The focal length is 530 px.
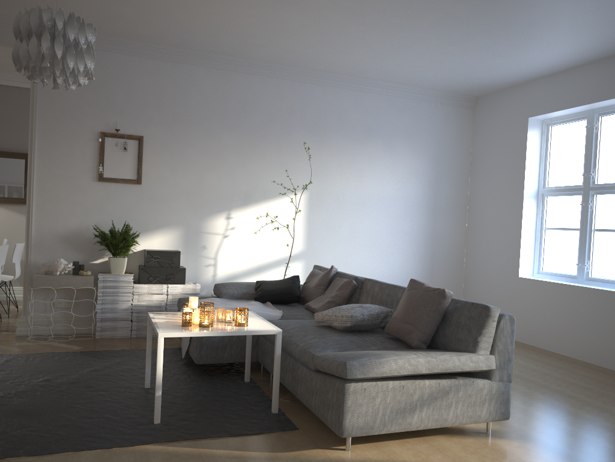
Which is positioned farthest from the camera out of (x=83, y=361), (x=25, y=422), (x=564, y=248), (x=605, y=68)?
(x=564, y=248)

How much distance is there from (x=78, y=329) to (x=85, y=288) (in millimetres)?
392

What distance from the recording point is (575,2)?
373cm

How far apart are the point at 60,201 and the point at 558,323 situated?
16.1 feet

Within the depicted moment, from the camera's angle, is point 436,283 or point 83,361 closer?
point 83,361

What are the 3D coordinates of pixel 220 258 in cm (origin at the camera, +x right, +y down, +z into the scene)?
(-90, 20, 551)

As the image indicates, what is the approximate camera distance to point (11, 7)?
172 inches

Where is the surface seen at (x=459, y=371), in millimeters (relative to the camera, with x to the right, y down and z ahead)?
(799, 695, 2807)

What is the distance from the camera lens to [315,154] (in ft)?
19.2

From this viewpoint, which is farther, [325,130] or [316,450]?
[325,130]

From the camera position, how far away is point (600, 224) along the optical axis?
5.14 metres

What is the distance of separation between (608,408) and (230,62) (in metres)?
4.45

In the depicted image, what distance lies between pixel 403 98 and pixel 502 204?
5.46ft

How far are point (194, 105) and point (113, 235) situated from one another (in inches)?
60.5

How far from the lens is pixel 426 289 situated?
128 inches

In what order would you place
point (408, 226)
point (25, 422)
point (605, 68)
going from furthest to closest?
point (408, 226) > point (605, 68) > point (25, 422)

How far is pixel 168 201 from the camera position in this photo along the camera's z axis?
529cm

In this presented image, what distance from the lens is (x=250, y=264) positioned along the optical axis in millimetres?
5629

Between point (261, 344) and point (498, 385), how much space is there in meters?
1.68

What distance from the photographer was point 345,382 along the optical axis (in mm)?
2626

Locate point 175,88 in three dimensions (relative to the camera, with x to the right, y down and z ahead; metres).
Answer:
(-1.31, -1.49, 5.27)

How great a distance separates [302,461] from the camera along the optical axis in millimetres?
2560
